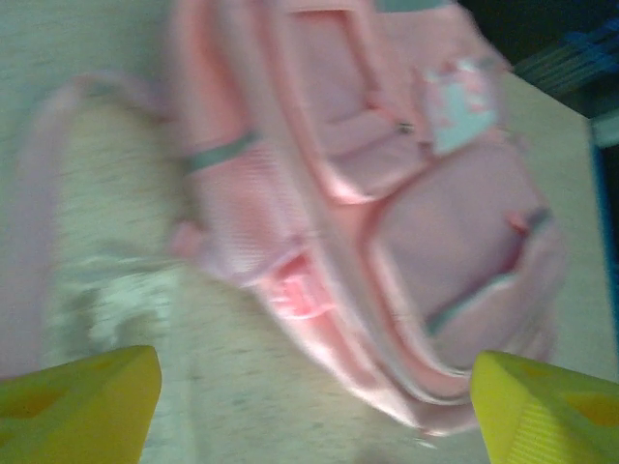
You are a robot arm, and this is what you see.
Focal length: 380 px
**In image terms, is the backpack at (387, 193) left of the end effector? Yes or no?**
No.

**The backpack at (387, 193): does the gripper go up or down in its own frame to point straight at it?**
Down.

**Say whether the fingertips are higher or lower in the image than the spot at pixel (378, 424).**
Higher.

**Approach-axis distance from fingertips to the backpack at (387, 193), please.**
Approximately 7.7 in.

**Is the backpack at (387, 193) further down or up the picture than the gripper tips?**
Up.

